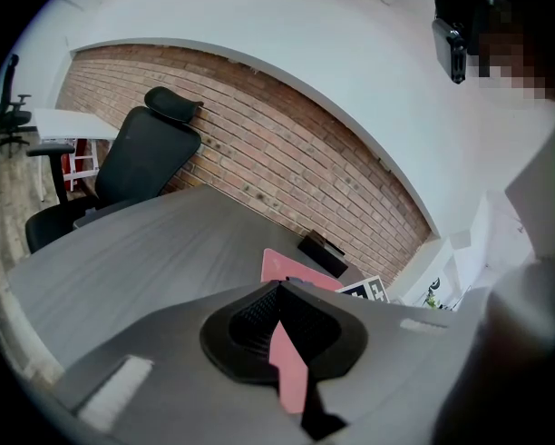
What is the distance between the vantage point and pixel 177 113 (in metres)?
0.446

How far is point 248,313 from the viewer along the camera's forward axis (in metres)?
0.069

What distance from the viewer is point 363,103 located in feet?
1.500

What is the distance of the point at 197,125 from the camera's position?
1.895 ft

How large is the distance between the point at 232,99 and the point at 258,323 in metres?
0.875

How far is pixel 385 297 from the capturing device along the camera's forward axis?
0.204m

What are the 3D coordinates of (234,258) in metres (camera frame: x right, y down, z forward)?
(-0.115, 0.097, 0.353)

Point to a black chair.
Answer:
[136,161]

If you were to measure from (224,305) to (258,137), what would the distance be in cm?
74.2

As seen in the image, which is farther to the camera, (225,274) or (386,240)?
(386,240)

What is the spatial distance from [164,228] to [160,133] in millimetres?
564

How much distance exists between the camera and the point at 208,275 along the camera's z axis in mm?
259

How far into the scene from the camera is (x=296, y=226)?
0.812m

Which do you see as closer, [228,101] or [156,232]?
[156,232]

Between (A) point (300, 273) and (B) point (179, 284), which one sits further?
(A) point (300, 273)

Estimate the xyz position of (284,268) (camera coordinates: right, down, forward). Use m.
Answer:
(0.023, 0.153, 0.443)

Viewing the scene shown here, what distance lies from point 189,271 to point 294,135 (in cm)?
72.4

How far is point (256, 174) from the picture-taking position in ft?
2.280
